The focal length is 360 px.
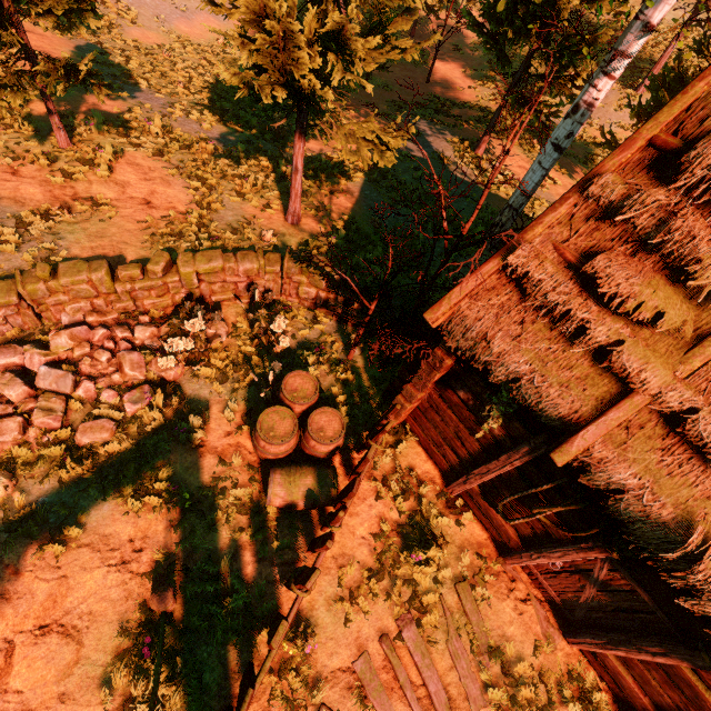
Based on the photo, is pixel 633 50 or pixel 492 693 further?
pixel 633 50

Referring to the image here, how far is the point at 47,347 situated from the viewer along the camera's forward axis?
6188mm

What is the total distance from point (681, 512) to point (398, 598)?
3999mm

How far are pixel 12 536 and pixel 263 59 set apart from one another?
7.91 m

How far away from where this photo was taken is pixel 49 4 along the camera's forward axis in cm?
755

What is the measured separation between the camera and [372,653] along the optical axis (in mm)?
5188

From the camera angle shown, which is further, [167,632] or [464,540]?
[464,540]

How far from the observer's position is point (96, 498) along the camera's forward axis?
5.27 meters

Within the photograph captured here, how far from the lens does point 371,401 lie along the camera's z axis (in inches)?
290

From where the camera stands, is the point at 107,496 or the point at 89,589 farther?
the point at 107,496

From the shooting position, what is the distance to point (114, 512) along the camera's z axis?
5.28 meters

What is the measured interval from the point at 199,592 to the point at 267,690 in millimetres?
1514

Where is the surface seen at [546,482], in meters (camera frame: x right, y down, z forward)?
(2.66, 1.78, 4.96)

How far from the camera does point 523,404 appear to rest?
14.1 feet

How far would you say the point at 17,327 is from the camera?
6.27 metres

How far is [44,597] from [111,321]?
14.3 ft

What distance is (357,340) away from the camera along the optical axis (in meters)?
7.23

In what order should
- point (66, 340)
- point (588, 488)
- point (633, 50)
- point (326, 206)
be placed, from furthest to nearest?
point (326, 206), point (633, 50), point (66, 340), point (588, 488)

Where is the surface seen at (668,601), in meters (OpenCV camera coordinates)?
(3.71, 2.92, 4.22)

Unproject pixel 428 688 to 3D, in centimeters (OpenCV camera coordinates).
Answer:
(104, 476, 509)

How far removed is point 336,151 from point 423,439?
430 inches

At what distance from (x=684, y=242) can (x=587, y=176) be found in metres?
1.23

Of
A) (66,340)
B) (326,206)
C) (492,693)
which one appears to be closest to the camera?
(492,693)
